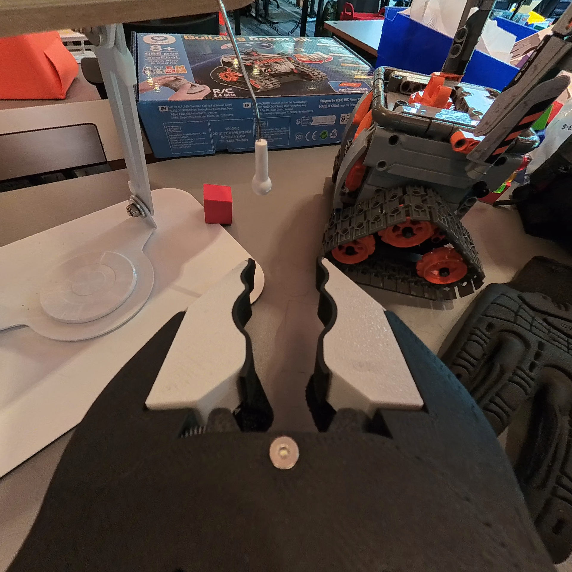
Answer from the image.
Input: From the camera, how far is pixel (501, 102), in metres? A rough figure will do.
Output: The range from the camera to pixel (501, 102) is 0.11 metres.
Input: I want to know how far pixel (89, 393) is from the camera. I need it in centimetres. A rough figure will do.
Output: From the viewpoint of this photo, pixel (89, 393) is 15 centimetres away.
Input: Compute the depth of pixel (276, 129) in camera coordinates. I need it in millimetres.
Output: Pixel (276, 129) sits 295 millimetres from the camera.
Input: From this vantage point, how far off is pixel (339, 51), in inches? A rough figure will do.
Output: Seen from the camera, pixel (339, 51) lies at a depth of 15 inches.
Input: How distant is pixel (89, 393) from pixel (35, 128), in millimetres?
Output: Pixel (35, 128) and pixel (89, 393) are 351 millimetres apart.
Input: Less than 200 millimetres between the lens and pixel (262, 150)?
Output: yes
